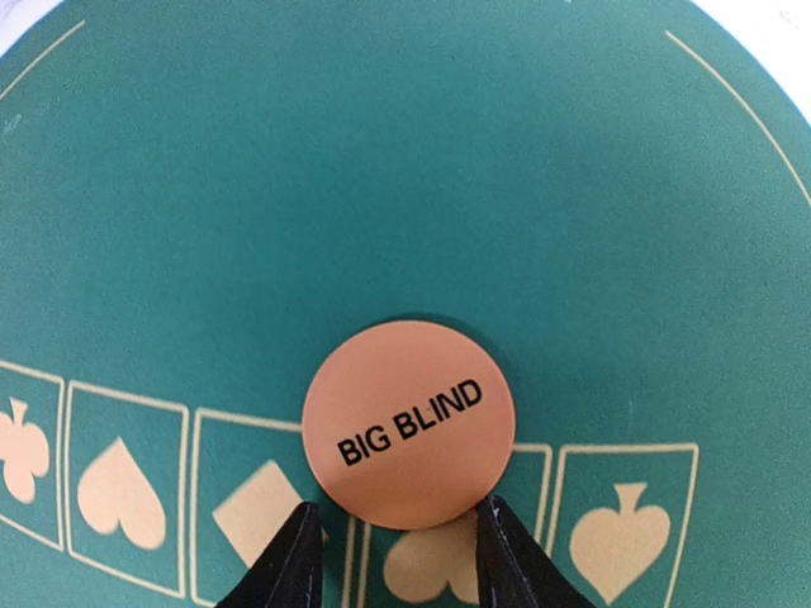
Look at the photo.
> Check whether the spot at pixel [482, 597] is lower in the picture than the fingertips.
yes
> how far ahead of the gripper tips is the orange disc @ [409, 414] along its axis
12 mm
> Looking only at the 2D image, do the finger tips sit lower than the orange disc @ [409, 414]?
yes
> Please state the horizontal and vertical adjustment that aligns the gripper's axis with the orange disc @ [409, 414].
2 mm right, 24 mm up
